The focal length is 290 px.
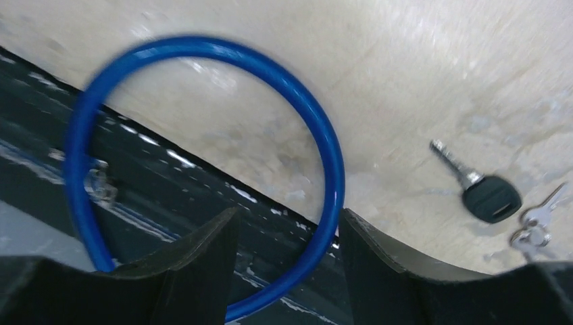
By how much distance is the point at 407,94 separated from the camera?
153 mm

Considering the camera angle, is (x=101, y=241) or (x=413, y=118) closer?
(x=413, y=118)

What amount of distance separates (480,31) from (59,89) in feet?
0.77

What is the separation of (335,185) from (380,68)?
0.07 m

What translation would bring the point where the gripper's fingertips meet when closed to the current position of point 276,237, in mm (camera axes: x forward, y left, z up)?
(51, 8, -22)

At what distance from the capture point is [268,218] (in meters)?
0.19

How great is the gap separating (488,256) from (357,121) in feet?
0.41

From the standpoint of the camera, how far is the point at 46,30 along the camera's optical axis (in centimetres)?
16.4

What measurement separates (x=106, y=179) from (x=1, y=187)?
3.36 inches

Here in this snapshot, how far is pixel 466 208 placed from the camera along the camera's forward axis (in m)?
0.17

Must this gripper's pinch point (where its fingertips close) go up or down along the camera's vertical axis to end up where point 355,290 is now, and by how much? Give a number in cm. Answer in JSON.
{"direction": "down", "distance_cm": 2.0}

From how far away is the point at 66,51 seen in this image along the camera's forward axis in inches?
6.60

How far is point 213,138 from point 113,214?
9.8 centimetres

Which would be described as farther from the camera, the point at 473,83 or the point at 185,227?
the point at 185,227

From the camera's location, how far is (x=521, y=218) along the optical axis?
0.17 meters

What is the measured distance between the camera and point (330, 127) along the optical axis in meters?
0.16

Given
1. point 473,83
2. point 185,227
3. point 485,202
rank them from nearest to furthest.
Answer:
point 473,83
point 485,202
point 185,227

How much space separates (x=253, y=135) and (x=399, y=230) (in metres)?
0.11

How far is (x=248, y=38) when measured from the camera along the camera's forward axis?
0.15 meters

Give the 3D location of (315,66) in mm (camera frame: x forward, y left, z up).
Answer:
(153, -12, 52)

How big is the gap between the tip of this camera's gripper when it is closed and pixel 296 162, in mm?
41

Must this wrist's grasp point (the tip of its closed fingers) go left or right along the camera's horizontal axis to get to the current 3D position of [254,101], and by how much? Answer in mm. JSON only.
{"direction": "left", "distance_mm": 19}

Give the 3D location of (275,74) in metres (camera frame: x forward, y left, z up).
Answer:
(0.152, 0.009, 0.048)

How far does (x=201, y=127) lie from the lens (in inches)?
6.95

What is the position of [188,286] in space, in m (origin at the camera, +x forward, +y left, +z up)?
(0.075, 0.027, -0.031)

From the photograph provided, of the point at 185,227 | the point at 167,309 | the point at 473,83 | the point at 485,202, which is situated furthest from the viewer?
the point at 185,227

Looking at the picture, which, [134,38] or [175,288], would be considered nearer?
[175,288]
